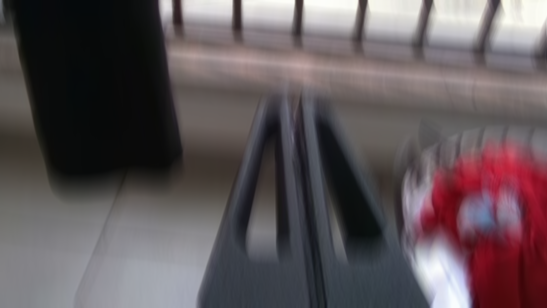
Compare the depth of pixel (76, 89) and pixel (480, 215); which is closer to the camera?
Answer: pixel (76, 89)
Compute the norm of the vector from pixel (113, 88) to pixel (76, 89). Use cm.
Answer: 3.0
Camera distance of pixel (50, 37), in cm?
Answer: 34.1
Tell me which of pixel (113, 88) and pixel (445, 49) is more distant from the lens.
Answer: pixel (445, 49)
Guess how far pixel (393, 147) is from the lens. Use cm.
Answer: 105.5
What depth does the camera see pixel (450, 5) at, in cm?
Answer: 96.8
